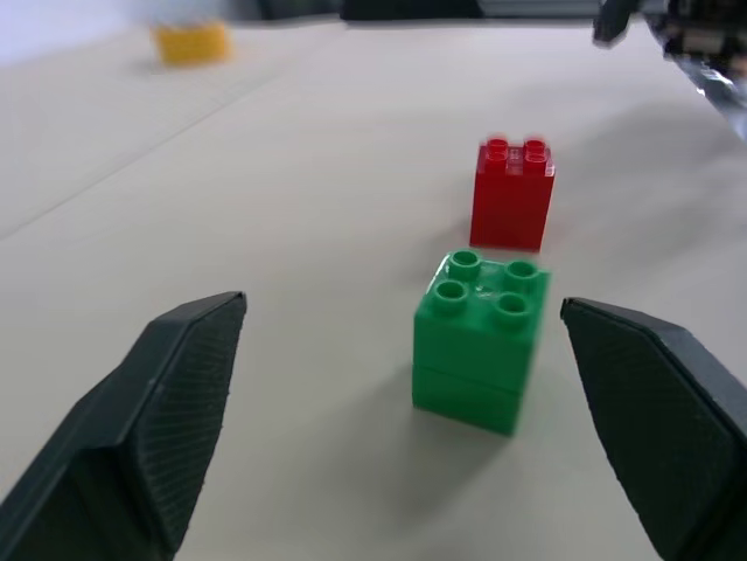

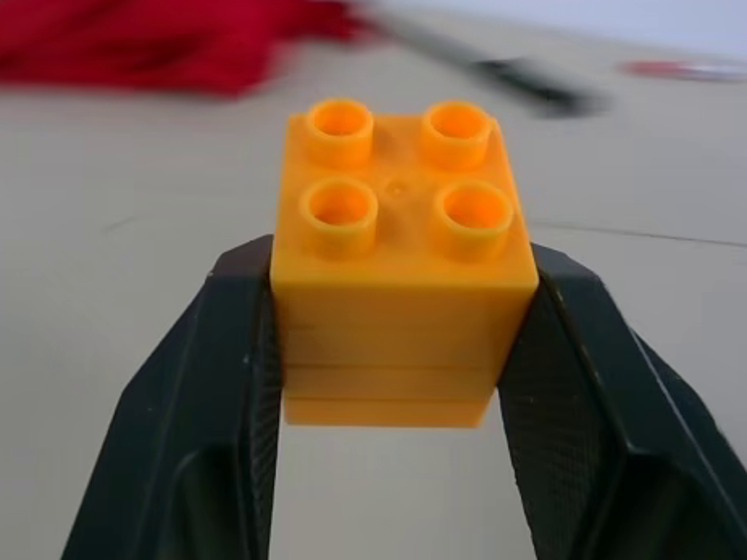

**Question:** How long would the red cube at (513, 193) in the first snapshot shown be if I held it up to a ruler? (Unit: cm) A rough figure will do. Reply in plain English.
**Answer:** Estimated 5 centimetres.

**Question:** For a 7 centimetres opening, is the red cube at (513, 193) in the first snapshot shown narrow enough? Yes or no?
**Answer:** yes

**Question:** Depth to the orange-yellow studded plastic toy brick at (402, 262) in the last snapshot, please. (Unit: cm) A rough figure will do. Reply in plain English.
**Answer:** Approximately 8 centimetres.

